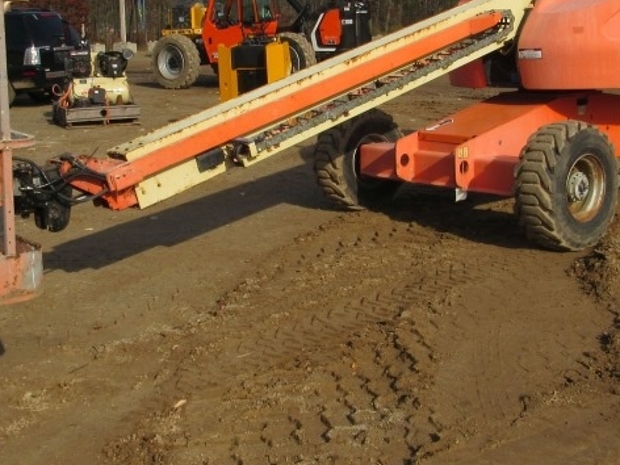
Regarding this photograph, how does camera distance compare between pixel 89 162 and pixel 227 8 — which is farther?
pixel 227 8

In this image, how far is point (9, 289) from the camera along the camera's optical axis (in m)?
4.93

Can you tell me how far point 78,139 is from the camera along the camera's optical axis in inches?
570

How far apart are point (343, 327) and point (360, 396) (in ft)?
3.59

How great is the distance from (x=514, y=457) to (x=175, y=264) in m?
4.02

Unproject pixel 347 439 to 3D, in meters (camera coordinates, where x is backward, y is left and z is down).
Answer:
(-4.75, -0.17, 0.96)

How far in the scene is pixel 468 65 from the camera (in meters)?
8.96

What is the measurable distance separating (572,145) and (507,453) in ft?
12.5

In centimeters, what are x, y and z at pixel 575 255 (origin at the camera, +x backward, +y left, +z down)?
(-781, -205, 17)

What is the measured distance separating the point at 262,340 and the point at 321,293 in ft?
3.33

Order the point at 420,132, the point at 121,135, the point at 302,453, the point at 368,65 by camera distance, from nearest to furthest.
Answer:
1. the point at 302,453
2. the point at 368,65
3. the point at 420,132
4. the point at 121,135

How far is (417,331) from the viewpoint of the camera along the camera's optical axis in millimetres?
6168

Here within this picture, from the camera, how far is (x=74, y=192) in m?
5.84

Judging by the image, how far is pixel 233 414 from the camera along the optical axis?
5.06 metres

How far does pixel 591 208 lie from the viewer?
820 centimetres

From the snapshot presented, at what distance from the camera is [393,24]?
46384 millimetres

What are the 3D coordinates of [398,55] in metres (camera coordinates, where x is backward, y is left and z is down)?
(-7.57, -0.67, -1.33)

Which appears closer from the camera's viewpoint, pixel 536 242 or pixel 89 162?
pixel 89 162

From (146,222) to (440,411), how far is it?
16.5 ft

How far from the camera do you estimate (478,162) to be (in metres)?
8.12

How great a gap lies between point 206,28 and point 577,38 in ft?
49.6

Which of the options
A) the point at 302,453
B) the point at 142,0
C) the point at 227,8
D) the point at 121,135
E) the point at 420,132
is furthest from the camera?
the point at 142,0

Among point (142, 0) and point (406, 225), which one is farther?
point (142, 0)
